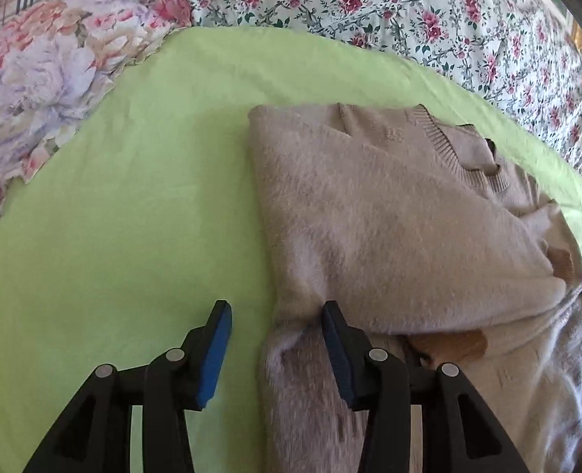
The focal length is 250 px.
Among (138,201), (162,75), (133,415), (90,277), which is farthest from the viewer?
(162,75)

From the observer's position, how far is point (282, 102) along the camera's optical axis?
227mm

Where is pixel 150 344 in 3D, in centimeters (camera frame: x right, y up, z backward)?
(-7.1, -5.5, -10.5)

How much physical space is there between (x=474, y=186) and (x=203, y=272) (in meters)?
0.286

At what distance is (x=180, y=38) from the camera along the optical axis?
10.18 inches

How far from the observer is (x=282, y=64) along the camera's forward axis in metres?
0.255

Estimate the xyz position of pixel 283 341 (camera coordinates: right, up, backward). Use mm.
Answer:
(-3, -50, -112)

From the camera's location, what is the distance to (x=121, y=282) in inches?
4.70

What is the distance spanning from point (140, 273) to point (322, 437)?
0.131 metres

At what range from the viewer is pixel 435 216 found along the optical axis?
15.4 cm

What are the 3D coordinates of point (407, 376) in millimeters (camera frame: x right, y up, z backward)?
(37, -43, -63)

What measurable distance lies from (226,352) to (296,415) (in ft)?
0.151

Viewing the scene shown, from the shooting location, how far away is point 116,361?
0.311 feet

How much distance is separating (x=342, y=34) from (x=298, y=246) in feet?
1.244

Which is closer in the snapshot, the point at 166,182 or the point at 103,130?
the point at 166,182

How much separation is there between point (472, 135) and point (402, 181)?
193 mm

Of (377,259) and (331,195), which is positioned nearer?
(377,259)

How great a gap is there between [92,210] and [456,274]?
250 millimetres

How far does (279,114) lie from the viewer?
18.1 centimetres

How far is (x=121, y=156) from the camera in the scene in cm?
17.0

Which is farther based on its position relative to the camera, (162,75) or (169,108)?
(162,75)

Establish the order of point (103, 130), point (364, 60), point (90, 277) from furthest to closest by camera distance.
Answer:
point (364, 60)
point (103, 130)
point (90, 277)

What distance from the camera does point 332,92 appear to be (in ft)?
0.815
